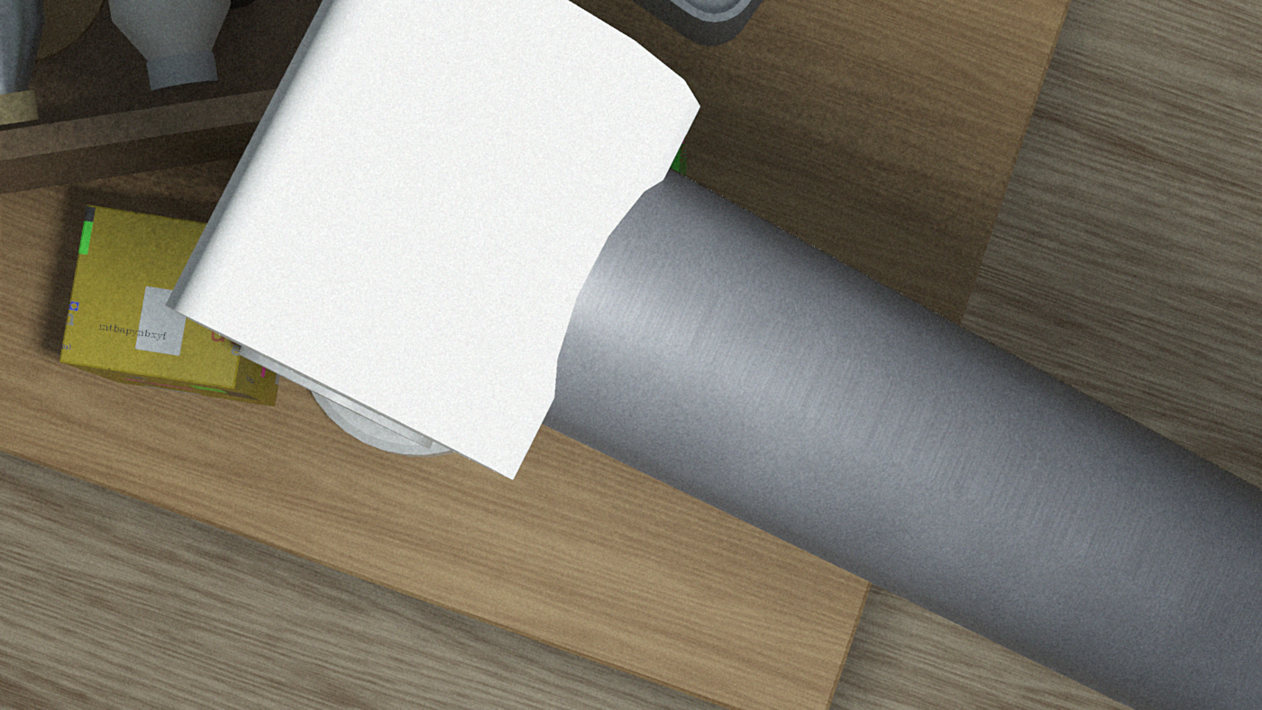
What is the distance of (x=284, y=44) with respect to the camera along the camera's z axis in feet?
3.593

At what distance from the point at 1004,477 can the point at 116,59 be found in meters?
0.672

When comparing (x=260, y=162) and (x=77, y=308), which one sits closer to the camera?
(x=260, y=162)

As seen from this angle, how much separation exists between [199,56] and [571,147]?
0.606 meters

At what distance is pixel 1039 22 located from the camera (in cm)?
110.0

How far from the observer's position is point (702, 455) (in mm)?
512

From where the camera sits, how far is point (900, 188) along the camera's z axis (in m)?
1.093

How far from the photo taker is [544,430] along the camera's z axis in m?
1.083

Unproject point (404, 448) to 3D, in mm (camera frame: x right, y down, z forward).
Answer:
(-101, 42, 1048)

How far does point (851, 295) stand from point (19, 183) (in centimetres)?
64.6

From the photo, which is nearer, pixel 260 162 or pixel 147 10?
pixel 260 162

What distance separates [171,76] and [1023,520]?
609 mm

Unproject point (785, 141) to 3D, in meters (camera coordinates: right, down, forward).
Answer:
(0.072, -0.099, 1.095)

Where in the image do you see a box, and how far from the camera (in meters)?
[137, 319], 0.972 meters

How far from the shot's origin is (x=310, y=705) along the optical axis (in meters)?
1.716

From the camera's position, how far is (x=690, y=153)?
1094mm

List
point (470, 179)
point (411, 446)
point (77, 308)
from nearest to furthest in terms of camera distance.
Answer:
point (470, 179) → point (77, 308) → point (411, 446)

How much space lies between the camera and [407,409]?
0.465 metres
